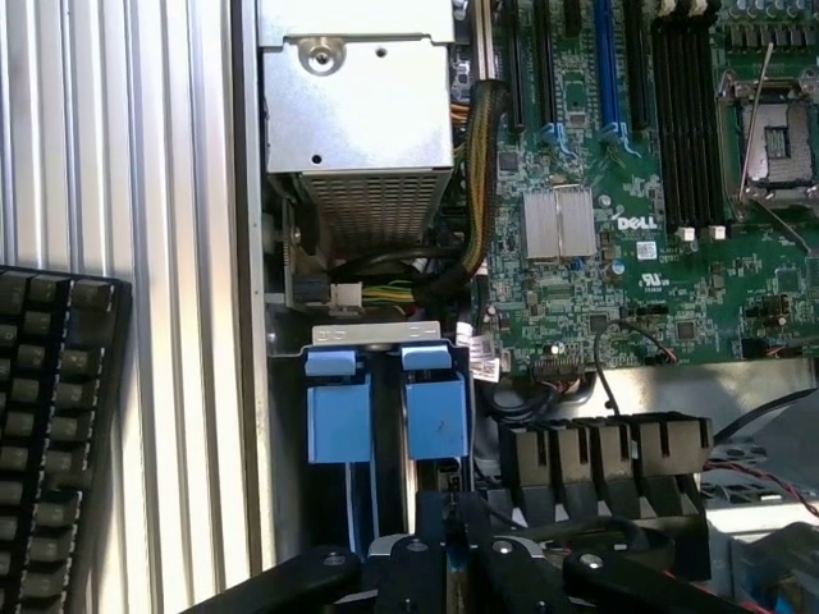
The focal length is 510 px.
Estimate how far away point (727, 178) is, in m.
0.323
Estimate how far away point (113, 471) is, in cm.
31.7
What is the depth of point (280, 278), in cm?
18.6
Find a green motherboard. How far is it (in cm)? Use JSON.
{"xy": [723, 287], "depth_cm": 32.1}
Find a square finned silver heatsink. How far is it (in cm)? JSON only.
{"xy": [558, 216], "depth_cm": 31.0}
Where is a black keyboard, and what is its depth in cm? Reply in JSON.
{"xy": [64, 322], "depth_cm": 28.9}
